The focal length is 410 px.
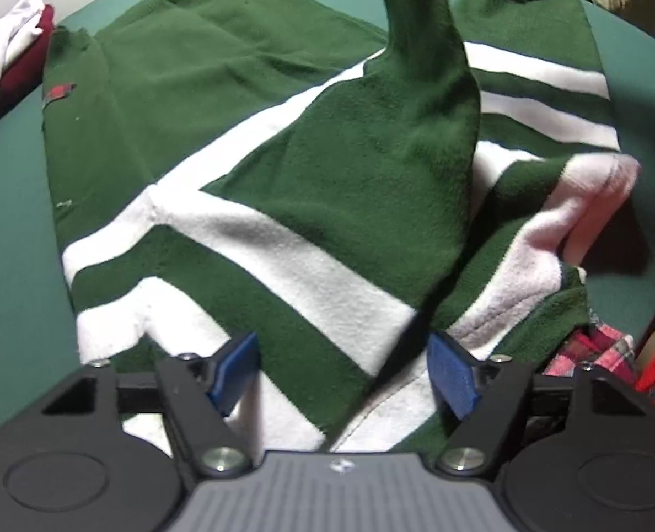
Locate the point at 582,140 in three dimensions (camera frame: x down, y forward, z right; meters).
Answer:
(-0.074, 0.206, 0.154)

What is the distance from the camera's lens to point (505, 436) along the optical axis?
6.7 centimetres

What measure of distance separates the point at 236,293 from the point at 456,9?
11.49 inches

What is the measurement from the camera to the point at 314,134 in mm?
225

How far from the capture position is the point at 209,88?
11.03 inches

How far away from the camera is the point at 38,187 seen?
275 mm

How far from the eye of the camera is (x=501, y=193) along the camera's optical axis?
178 mm

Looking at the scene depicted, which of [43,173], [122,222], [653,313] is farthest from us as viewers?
[43,173]

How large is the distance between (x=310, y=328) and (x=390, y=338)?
33 millimetres

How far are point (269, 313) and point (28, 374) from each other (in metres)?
0.166

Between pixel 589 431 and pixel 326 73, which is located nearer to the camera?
pixel 589 431

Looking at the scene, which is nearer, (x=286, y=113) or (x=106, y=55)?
(x=286, y=113)

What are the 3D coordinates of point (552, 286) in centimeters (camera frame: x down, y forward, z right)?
(1.0, 16.3, 9.9)

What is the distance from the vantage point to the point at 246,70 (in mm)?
279

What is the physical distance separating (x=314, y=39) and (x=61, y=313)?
271 millimetres

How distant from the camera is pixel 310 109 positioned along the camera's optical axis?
9.15 inches

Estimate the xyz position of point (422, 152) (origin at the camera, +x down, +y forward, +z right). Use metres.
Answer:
(-0.055, 0.192, 0.046)

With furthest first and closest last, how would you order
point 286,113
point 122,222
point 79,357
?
point 286,113
point 122,222
point 79,357

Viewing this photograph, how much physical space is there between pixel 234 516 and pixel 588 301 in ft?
0.598

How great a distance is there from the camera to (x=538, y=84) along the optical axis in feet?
0.781

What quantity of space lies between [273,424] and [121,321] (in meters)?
0.098

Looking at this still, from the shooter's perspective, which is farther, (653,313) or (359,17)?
(359,17)

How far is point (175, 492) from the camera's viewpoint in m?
0.052
